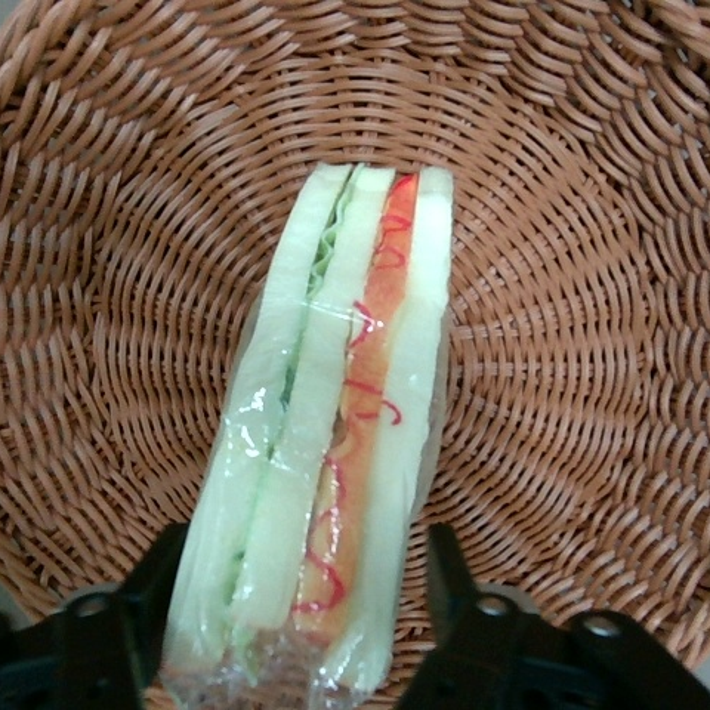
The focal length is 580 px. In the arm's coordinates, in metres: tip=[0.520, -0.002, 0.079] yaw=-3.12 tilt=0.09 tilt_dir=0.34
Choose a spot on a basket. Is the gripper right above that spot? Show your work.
Basket: at (619, 370)
Spot straight below the gripper: (313, 546)
Gap right in the image ≈ 0.105 m
Gap up in the image ≈ 0.039 m
Image right, in the arm's axes = (cos(yaw), sin(yaw)) = (cos(-3.12), sin(-3.12)) = (-1.000, -0.022)
Image up, in the arm's axes = (-sin(yaw), cos(yaw)) = (0.022, -1.000)
Move = gap right × image right + gap up × image up = 0.105 × (-1.000, -0.022) + 0.039 × (0.022, -1.000) = (-0.104, -0.041) m
Target = tip + move = (0.520, -0.002) + (-0.104, -0.041) = (0.416, -0.043) m
Length of the move = √((-0.104)² + (-0.041)²) = 0.112 m
Lined up (within 0.02 m)? 0.112 ≥ 0.02, so no
